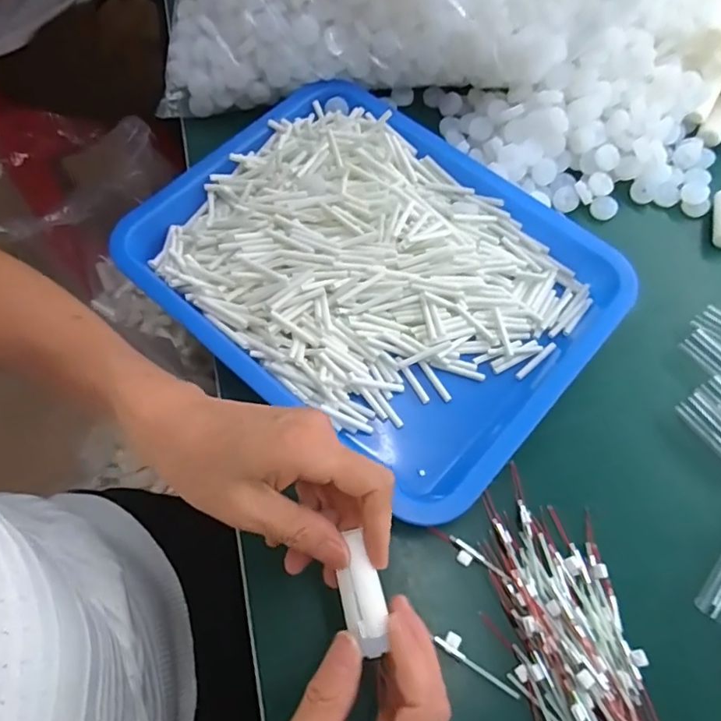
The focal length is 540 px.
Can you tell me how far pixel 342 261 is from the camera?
1.318ft

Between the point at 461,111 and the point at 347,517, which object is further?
the point at 461,111

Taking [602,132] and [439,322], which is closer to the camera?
[439,322]

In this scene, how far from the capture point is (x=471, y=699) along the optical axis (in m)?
0.313

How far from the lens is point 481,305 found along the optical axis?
410 millimetres

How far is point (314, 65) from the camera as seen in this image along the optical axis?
476 mm

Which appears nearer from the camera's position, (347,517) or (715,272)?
(347,517)

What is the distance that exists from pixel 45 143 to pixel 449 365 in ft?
2.795

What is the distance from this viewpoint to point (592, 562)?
0.336 metres

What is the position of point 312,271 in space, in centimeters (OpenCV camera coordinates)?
(-3.5, -6.4, 39.6)

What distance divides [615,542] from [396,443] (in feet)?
0.540

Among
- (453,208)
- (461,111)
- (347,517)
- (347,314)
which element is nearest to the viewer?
(347,517)

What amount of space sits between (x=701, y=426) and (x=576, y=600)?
15.4 cm

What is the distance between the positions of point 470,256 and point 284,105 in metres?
0.214

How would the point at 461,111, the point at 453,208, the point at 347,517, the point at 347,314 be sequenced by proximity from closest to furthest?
the point at 347,517, the point at 347,314, the point at 453,208, the point at 461,111

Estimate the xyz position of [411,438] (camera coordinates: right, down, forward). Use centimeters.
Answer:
(3.5, 5.5, 37.7)

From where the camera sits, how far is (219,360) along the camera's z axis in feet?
1.233

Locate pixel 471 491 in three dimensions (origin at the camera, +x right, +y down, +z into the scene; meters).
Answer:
(0.068, 0.081, 0.331)

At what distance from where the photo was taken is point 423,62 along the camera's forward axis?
473 mm

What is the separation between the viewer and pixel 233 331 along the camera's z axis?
391 millimetres

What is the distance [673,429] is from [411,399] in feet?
0.643

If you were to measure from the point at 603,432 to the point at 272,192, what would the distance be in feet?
1.028

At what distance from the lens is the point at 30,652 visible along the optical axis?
0.788ft
